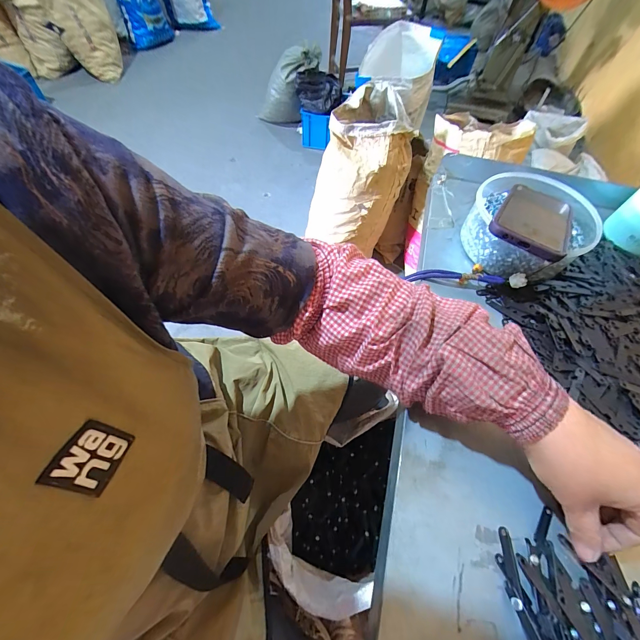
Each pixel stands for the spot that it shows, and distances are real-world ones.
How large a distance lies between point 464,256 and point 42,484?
0.480 metres

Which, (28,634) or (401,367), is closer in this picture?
(28,634)

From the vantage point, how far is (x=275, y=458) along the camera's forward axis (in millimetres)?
493

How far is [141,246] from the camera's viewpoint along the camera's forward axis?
0.183 meters

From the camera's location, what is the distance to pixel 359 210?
3.914 ft

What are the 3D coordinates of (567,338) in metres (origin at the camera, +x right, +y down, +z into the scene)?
(0.286, 0.021, 0.356)

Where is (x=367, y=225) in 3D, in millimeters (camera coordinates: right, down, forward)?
(193, -386, 1259)

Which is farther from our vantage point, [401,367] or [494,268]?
[494,268]

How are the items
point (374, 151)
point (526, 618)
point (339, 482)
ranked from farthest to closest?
point (374, 151) → point (339, 482) → point (526, 618)

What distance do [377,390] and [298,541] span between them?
1.049 feet

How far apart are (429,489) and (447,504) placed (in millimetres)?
18

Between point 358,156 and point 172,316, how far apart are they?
1061 mm

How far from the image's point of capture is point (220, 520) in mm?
361

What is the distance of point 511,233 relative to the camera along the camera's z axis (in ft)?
1.099

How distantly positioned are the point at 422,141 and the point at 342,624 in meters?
1.697

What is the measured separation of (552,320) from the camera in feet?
1.195

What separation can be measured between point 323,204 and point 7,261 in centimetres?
119.1

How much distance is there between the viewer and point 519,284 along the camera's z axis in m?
0.375

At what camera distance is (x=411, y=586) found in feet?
0.796

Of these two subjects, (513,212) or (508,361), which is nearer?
(508,361)

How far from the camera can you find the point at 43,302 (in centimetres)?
15.2

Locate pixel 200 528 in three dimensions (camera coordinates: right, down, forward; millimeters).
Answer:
(-135, 236, 349)

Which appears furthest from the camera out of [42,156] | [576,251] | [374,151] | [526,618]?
[374,151]
